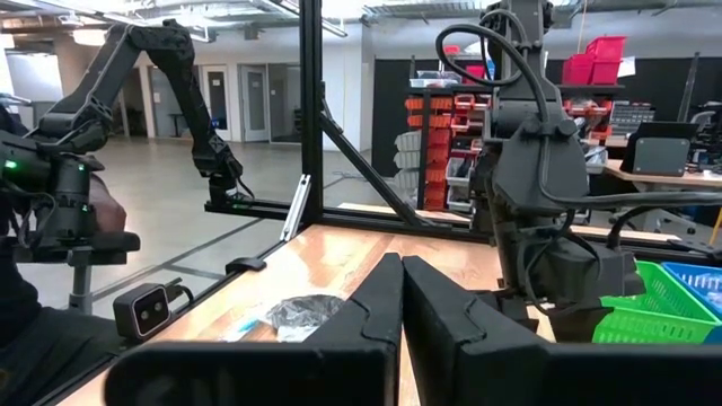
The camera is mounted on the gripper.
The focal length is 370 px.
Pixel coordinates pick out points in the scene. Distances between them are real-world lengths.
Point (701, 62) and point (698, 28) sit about 49 cm from each other.
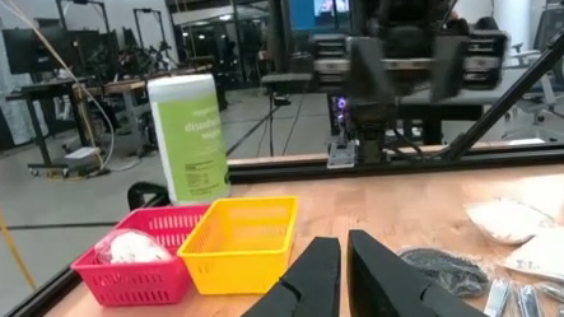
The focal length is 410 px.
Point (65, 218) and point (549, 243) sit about 347 cm from each other.
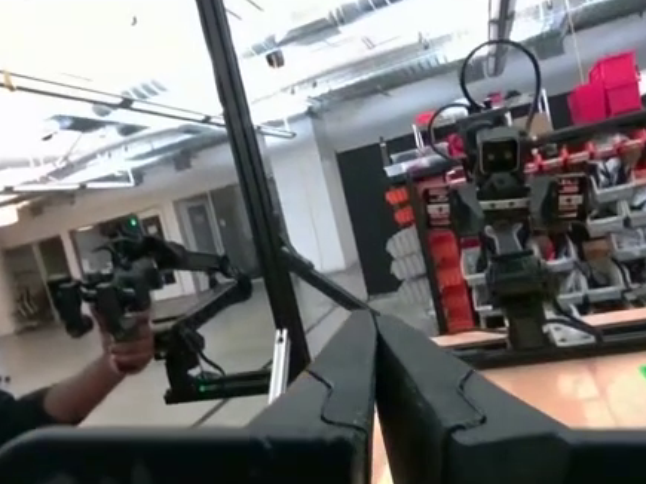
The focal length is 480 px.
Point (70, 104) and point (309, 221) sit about 233 cm from each other.
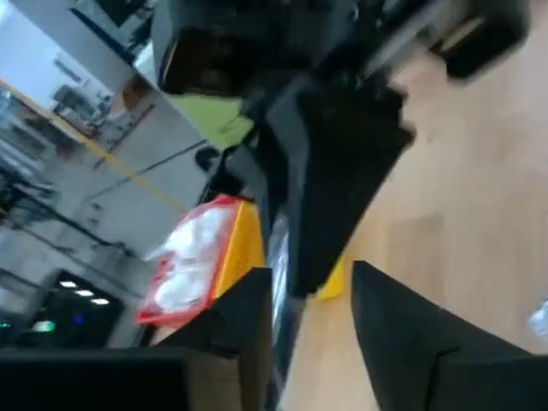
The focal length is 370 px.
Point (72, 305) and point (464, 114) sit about 246 cm from each other.
